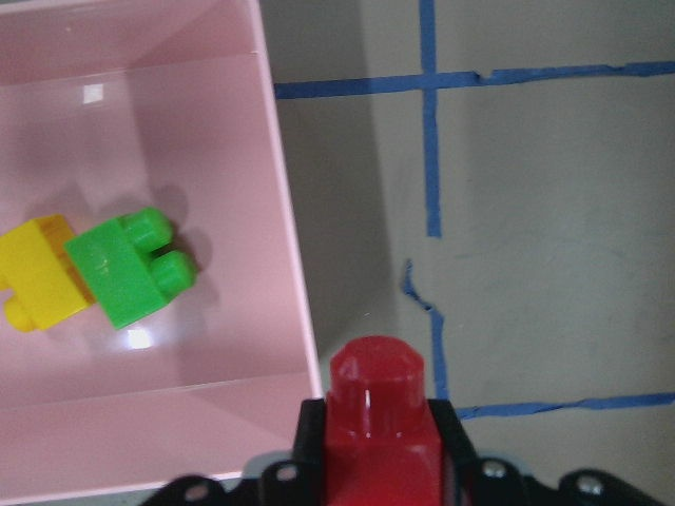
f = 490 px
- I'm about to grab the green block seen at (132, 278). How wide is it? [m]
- 0.057 m
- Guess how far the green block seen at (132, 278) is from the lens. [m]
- 0.305 m
